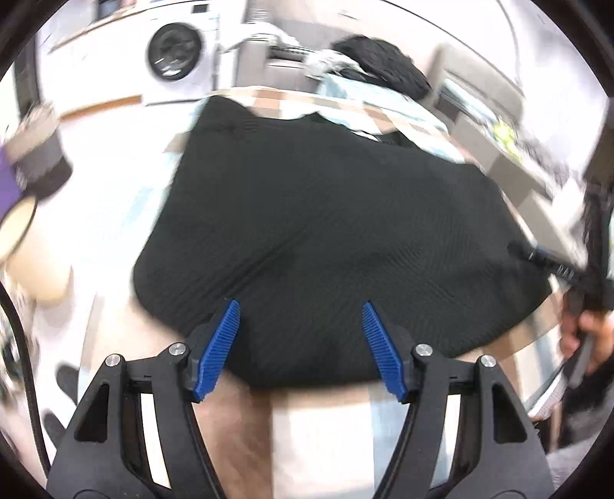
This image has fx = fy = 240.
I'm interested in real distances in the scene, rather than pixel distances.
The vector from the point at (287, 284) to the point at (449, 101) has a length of 2.9 m.
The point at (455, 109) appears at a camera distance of 1.8 m.
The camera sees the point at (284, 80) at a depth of 1.4 m.
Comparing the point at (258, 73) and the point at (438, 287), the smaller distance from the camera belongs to the point at (438, 287).
